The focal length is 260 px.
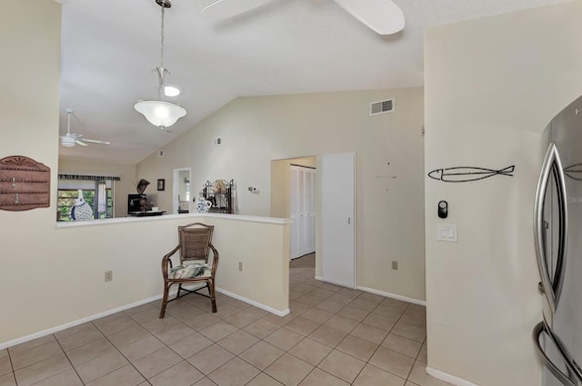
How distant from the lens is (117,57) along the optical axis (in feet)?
11.2

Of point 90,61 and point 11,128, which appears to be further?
point 90,61

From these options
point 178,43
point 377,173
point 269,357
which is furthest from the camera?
point 377,173

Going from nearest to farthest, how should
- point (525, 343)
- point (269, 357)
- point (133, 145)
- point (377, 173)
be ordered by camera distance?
point (525, 343) → point (269, 357) → point (377, 173) → point (133, 145)

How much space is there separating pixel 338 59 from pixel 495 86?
1.56 metres

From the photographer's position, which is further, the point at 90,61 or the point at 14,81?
the point at 90,61

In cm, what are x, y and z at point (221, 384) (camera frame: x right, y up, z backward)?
(-50, -137, -178)

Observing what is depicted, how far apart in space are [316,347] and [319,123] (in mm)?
3130

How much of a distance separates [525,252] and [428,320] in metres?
0.80

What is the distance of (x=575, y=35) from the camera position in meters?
1.59

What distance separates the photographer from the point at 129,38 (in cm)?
300

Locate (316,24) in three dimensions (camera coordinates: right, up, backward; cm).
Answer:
(22, 145, -225)

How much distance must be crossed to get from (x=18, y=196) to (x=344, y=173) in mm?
3613

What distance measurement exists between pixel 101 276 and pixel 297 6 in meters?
3.25

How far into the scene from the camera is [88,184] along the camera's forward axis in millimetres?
7545

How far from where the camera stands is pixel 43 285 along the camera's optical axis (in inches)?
90.9

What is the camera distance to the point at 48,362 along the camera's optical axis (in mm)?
1944

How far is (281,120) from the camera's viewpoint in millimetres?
4549

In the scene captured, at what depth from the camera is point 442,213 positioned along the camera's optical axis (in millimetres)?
1908

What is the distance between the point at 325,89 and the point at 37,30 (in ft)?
10.7

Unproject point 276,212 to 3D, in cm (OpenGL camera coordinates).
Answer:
(-29, -38, -483)

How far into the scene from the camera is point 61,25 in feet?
9.00

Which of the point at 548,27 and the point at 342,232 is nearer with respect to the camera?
the point at 548,27
